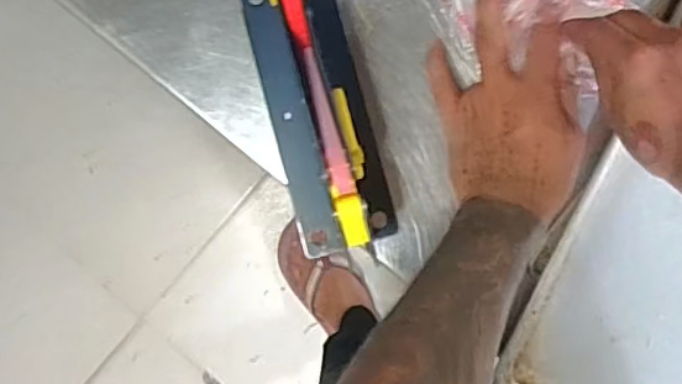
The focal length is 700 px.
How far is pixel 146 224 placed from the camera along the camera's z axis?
1.19 m

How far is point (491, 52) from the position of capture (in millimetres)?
463

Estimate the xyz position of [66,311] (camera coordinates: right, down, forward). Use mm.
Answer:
(-469, 204, 1209)

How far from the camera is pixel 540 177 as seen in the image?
444 millimetres

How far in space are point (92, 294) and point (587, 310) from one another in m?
0.92

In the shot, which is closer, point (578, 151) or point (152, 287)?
point (578, 151)

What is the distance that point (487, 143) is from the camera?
0.46 meters

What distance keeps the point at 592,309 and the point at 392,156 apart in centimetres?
18.7

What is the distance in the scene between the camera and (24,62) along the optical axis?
1118 millimetres

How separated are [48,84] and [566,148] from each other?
3.044ft

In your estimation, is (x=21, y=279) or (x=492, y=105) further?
(x=21, y=279)

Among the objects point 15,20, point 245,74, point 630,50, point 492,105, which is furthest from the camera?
point 15,20

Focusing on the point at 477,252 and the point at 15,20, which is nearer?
the point at 477,252

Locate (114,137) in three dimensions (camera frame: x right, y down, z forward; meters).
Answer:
(-0.378, -0.091, 1.164)

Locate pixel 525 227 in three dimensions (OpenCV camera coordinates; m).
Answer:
(0.113, 0.022, 0.426)

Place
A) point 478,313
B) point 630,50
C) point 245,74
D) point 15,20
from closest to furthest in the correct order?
point 478,313, point 630,50, point 245,74, point 15,20

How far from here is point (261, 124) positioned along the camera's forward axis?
0.51 meters

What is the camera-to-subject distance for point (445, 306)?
370 millimetres

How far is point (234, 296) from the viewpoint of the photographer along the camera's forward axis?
122.8 cm

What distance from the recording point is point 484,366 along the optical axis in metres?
0.36

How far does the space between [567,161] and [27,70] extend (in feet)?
3.12

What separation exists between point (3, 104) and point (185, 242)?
14.62 inches

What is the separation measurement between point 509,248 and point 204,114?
0.810 ft
